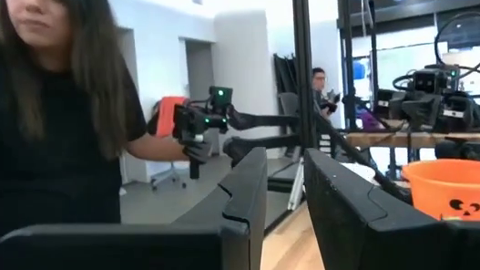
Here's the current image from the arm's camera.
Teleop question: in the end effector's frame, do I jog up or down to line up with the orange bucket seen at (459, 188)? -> Down.
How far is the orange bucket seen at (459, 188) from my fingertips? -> 44.4 cm.
